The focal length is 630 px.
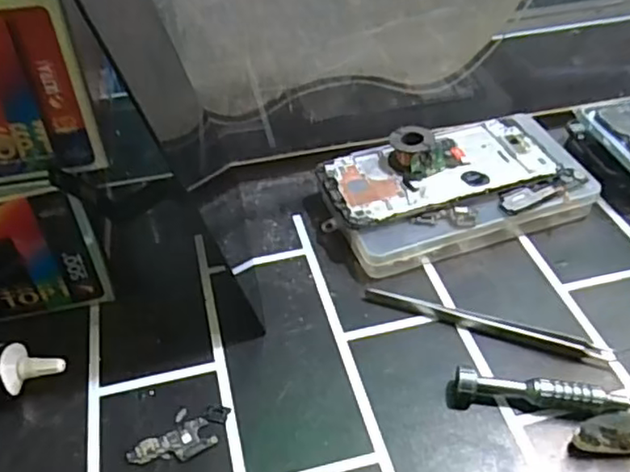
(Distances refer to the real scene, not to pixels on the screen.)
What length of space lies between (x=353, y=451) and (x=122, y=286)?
178 mm

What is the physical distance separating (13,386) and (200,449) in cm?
10.9

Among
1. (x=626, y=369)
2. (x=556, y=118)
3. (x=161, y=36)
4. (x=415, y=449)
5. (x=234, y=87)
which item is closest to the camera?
(x=415, y=449)

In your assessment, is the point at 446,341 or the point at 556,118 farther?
the point at 556,118

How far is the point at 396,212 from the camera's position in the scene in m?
0.403

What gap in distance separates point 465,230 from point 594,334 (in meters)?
0.096

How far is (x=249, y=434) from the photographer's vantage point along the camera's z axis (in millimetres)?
325

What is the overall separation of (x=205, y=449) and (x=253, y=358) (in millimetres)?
60

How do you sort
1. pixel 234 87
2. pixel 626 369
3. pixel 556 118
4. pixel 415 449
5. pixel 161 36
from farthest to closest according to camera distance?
pixel 556 118
pixel 234 87
pixel 161 36
pixel 626 369
pixel 415 449

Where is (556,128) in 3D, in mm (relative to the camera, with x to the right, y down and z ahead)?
(188, -84, 493)

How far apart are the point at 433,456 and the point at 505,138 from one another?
24.1 centimetres

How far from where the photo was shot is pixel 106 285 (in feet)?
1.260

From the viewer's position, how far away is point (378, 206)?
406 millimetres

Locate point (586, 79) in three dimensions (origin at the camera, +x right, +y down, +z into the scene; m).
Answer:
(0.218, -0.126, 0.506)

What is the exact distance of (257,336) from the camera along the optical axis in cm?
37.1

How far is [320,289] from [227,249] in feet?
0.240

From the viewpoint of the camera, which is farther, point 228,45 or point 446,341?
point 228,45

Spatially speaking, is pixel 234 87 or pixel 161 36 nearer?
pixel 161 36

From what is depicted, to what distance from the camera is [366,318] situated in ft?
1.233

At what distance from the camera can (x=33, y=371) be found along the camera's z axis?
335mm

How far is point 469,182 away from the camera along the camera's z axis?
1.379 feet

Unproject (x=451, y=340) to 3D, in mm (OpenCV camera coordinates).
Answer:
(79, 60, 364)

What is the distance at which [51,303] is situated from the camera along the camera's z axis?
1.239ft
